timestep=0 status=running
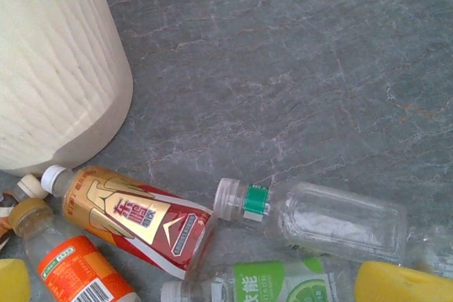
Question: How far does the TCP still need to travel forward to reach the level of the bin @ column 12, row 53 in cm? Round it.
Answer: 16

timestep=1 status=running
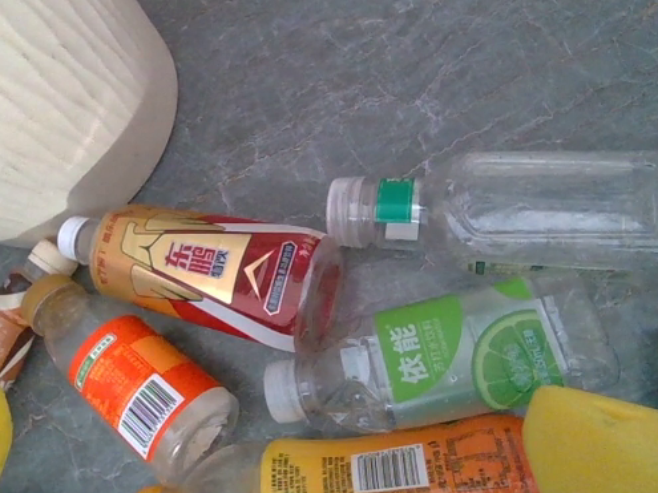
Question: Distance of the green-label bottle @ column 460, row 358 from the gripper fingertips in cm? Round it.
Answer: 17

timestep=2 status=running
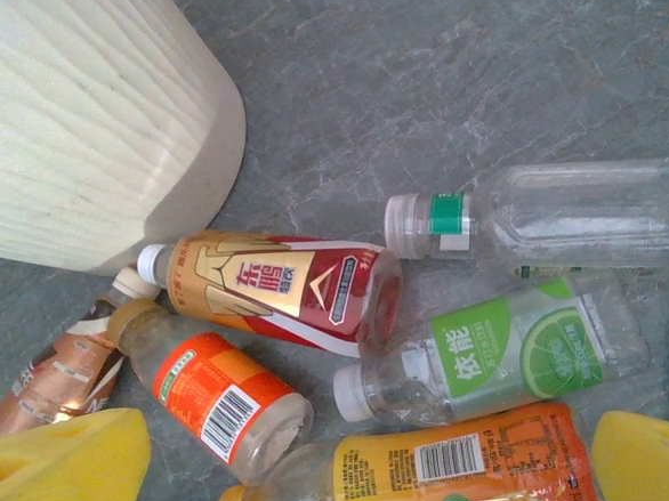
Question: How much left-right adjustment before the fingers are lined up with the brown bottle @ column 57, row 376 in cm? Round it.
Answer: left 21

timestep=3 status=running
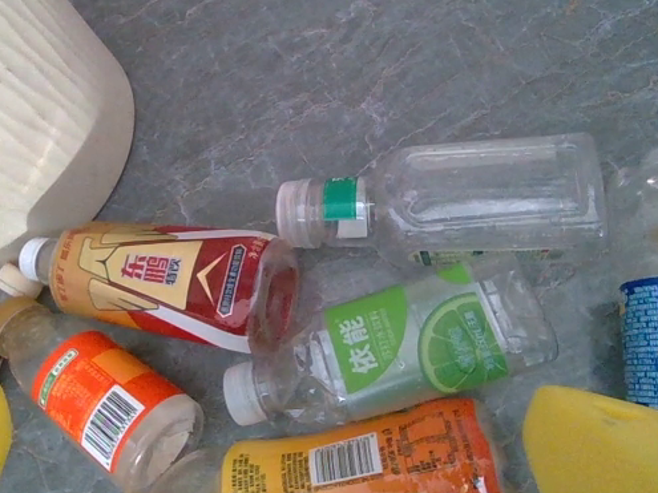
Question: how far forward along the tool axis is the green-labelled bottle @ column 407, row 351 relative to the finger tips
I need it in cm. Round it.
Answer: 12

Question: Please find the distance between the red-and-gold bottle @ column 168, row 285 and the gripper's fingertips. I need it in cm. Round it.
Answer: 19

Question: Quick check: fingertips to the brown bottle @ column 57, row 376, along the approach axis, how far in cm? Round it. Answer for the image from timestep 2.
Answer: 17

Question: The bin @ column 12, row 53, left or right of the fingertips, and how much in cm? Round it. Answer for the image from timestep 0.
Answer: left 12

